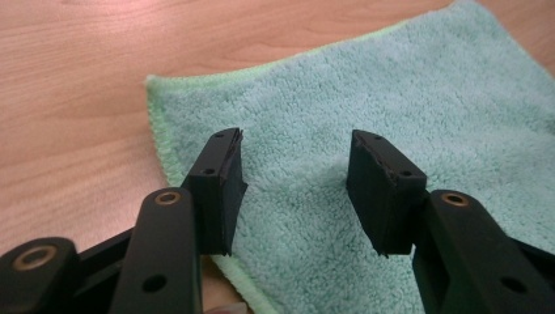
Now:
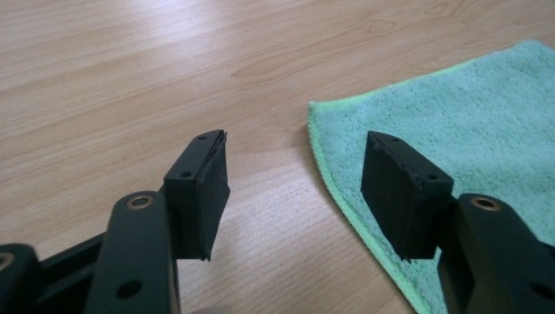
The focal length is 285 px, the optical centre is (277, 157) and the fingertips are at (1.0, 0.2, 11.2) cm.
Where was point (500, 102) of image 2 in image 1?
[437, 76]
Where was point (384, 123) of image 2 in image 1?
[285, 110]
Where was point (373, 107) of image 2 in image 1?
[270, 87]
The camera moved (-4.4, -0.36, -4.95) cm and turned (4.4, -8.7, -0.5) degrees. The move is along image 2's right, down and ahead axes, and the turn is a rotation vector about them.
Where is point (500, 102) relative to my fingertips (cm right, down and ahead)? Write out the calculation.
In image 1: (437, 76)
Lens distortion: small
With the camera's turn undone = (437, 76) rotated by (-4.4, 8.7, 0.5) degrees = (496, 94)
Disparity in y = 94 − 102 = -8 px, too small to triangulate
Depth by eye ≈ 21.3 cm
Right of the camera ≈ 16.9 cm
Down from the camera ≈ -4.1 cm
Offset = (right, down, depth) − fingertips = (16.9, -4.1, 21.3) − (1.0, 0.2, 11.2) = (15.9, -4.3, 10.1) cm
Between the fingers? no
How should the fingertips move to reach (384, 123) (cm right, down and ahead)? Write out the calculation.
In image 1: (285, 110)
Lens distortion: small
With the camera's turn undone = (285, 110) rotated by (-4.4, 8.7, 0.5) degrees = (329, 132)
Disparity in x = 329 − 384 = -55 px
Pixels from centre = 329 − 277 = 52 px
Depth = (focal length × move right − pixels from centre × move ahead) ÷ disparity = (285 × (-4.4) − 52 × (-4.95)) ÷ (-55) = (-1254 − (-257.4)) ÷ (-55) = -996.6 ÷ (-55) = 18.1 cm
Right of the camera = (x − centre x) × depth ÷ focal length = (384 − 277) × 18.1 ÷ 285 = 6.8 cm
Down from the camera = (y − centre y) × depth ÷ focal length = (123 − 157) × 18.1 ÷ 285 = -2.2 cm
Offset = (right, down, depth) − fingertips = (6.8, -2.2, 18.1) − (1.0, 0.2, 11.2) = (5.8, -2.4, 6.9) cm
Between the fingers? no
